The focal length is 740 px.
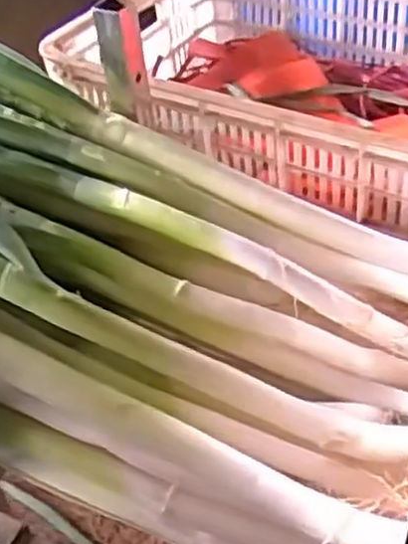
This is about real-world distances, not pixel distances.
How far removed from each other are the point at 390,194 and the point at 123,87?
259mm

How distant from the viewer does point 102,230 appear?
58.1 centimetres

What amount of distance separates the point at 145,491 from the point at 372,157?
33.4 centimetres

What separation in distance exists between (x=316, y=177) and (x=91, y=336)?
31.3 centimetres

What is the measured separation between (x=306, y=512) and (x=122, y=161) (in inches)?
11.47

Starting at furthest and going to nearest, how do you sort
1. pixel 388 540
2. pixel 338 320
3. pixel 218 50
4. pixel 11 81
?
pixel 218 50 → pixel 11 81 → pixel 338 320 → pixel 388 540

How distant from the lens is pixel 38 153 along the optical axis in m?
0.575

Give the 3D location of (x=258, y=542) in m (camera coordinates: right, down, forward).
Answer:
(0.034, 0.168, 0.480)

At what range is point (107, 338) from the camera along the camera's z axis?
0.493m

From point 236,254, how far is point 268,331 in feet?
0.192

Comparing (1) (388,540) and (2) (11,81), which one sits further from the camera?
(2) (11,81)

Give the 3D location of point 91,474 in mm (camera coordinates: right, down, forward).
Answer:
(-75, 134, 516)

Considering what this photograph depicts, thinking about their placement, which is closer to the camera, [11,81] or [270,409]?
[270,409]

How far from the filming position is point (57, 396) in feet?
1.567

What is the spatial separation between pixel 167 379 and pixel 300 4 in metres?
0.626

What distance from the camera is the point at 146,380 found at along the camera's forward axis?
1.646 ft

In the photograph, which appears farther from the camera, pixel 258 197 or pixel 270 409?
pixel 258 197

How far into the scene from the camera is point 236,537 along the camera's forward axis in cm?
48.6

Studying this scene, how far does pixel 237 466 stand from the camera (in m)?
0.447

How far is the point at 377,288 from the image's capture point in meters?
0.553

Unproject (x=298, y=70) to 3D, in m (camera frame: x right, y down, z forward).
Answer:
(0.116, -0.249, 0.897)

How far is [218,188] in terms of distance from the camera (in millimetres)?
575

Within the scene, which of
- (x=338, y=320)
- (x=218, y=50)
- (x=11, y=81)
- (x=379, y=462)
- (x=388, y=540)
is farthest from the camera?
(x=218, y=50)
